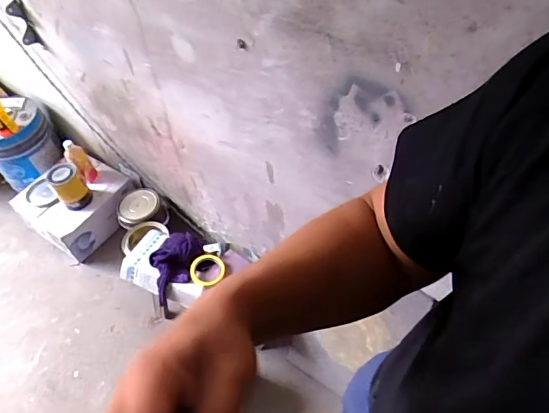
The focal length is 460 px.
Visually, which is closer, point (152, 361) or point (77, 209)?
point (152, 361)

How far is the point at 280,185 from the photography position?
4.003ft

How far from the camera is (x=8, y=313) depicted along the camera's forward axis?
1.653 m

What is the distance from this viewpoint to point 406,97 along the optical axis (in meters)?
0.770

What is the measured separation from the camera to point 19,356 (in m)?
1.515

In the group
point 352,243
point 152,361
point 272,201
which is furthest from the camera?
point 272,201

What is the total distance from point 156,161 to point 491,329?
1.496 metres

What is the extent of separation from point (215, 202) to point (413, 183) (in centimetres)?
122.6

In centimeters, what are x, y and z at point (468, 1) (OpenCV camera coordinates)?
(25.8, -27.2, 60.8)

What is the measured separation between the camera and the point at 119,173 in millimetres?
1888

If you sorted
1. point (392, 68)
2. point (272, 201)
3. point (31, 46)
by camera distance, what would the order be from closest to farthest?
point (392, 68) → point (272, 201) → point (31, 46)

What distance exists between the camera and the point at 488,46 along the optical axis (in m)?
0.632

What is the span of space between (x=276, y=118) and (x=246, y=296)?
761mm

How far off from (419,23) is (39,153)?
1690 millimetres

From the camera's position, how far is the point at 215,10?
914 millimetres

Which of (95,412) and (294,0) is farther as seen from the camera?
(95,412)

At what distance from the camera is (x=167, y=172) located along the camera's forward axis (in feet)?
5.394

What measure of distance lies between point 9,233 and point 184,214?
785 mm

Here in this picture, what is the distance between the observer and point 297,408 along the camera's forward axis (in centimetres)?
137.1

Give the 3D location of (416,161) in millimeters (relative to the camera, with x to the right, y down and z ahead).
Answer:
(116, -37, 375)

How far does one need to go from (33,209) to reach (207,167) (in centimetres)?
83.8

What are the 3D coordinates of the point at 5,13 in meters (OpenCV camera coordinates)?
(-0.896, -0.643, 1.525)

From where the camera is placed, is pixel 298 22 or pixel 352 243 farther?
pixel 298 22
